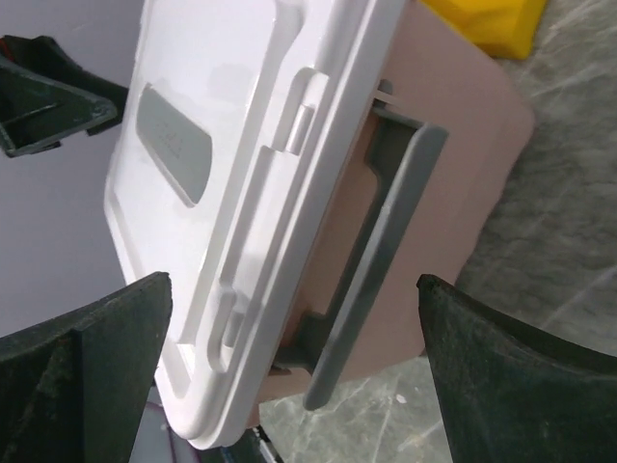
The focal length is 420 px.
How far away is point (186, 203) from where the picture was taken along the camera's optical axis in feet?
0.657

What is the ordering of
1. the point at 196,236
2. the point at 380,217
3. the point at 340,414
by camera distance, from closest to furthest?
1. the point at 380,217
2. the point at 196,236
3. the point at 340,414

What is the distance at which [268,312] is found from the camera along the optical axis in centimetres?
14.4

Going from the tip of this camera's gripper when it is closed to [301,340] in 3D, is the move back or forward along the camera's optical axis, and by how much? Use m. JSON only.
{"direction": "forward", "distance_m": 0.021}

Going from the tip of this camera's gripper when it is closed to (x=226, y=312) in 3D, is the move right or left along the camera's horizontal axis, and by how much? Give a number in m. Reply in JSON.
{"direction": "left", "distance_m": 0.025}

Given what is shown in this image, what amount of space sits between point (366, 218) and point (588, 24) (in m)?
0.167

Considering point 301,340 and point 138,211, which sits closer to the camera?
point 301,340

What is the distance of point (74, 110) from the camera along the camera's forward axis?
32.4 cm

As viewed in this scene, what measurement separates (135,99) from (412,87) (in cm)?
24.4

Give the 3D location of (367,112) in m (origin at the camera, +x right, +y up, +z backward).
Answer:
(0.018, 0.036, -0.128)

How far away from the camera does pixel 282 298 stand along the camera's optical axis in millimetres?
143

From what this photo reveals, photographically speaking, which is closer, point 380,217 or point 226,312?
point 380,217

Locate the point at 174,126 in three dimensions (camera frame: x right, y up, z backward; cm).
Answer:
(-7.4, 5.8, -22.9)

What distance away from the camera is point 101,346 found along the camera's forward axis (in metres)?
0.099

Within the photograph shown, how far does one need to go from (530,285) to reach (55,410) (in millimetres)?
213

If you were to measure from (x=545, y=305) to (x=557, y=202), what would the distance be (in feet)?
0.172

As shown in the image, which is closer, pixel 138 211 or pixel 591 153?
pixel 591 153

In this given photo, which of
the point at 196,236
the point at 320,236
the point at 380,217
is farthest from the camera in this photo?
the point at 196,236

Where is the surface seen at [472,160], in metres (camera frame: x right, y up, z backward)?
(0.080, 0.034, -0.202)

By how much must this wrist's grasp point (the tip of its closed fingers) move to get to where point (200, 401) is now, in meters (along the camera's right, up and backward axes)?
(-0.036, -0.047, -0.010)

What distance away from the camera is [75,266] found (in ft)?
2.418

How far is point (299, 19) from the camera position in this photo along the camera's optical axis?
140mm

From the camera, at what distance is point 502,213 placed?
0.764 ft

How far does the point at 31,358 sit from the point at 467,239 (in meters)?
0.213

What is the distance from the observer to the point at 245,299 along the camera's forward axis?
14.7 centimetres

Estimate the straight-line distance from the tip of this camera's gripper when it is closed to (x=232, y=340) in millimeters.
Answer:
31

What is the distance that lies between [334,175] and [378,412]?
21.7 cm
